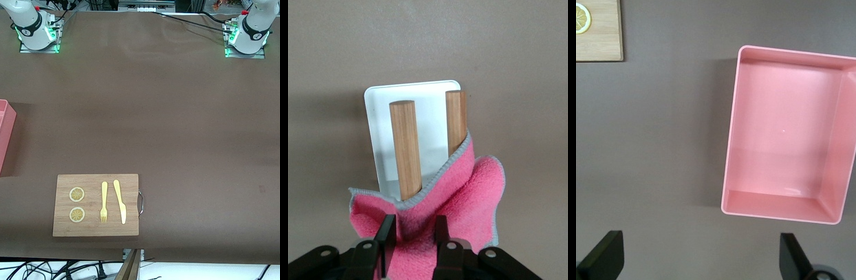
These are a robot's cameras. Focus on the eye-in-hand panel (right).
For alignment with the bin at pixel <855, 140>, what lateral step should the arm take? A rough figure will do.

27 centimetres right.

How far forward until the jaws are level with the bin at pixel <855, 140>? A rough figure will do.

34 centimetres.

